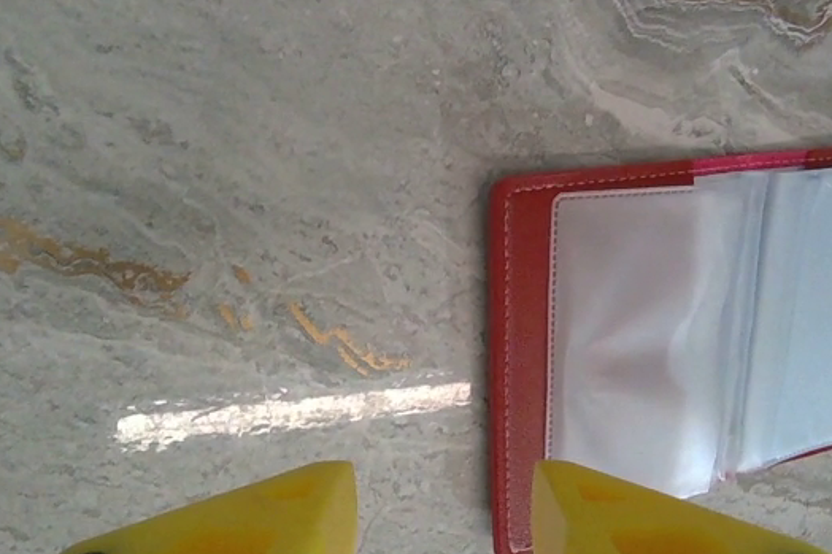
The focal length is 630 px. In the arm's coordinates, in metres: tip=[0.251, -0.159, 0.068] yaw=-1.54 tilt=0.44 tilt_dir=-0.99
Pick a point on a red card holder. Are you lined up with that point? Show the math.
Red card holder: at (524, 200)
Where the gripper would land: (352, 361)
Error right in the image ≈ 0.041 m
Error up in the image ≈ 0.036 m
Image right, in the arm's axes = (cos(yaw), sin(yaw)) = (cos(-1.54), sin(-1.54)) = (0.031, -1.000)
Image up, in the arm's axes = (-sin(yaw), cos(yaw)) = (1.000, 0.031)
Move = error right × image right + error up × image up = 0.041 × (0.031, -1.000) + 0.036 × (1.000, 0.031) = (0.037, -0.040) m
Target = tip + move = (0.251, -0.159) + (0.037, -0.040) = (0.288, -0.199) m
Length of the move = √(0.037² + (-0.040)²) = 0.054 m
Lined up (within 0.02 m)? 0.054 ≥ 0.02, so no
